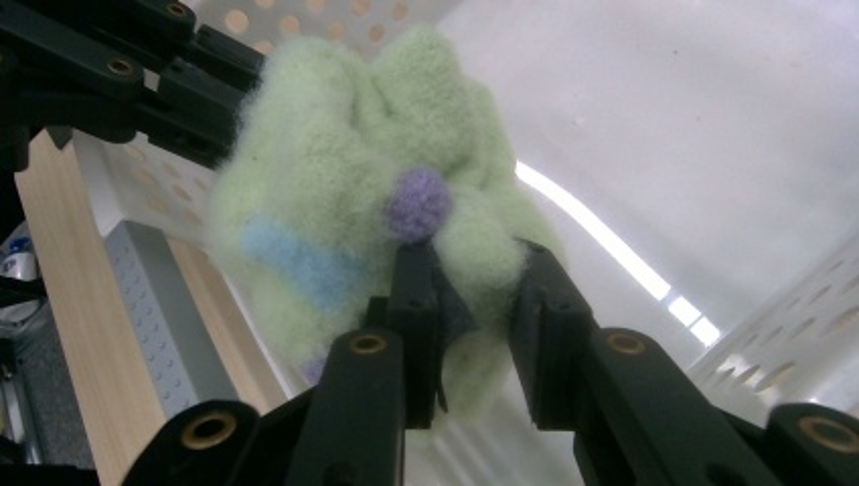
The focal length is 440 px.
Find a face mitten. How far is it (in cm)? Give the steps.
Location: (367, 167)
Edges: (234, 153), (521, 266)
Size in pixels = sqrt((521 - 234)^2 + (266 - 153)^2) = 308 px
True size ≈ 6.5 cm
Depth = focal length * true size / size in pixels = 440 * 6.5 / 308 = 9.3 cm
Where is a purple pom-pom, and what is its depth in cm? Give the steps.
Location: (422, 201)
Edges: (419, 169), (419, 241)
Size in pixels = 241 - 169 = 72 px
True size ≈ 1.5 cm
Depth = focal length * true size / size in pixels = 440 * 1.5 / 72 = 9.2 cm
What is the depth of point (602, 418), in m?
0.066
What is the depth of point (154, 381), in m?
0.112
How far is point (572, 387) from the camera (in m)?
0.073
